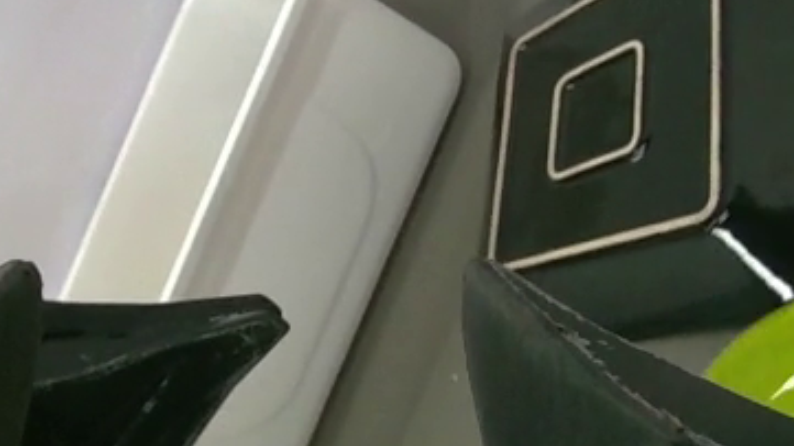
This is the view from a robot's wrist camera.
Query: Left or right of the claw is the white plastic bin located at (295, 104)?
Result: right
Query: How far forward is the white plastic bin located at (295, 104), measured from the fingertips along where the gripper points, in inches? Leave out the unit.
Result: 11.1
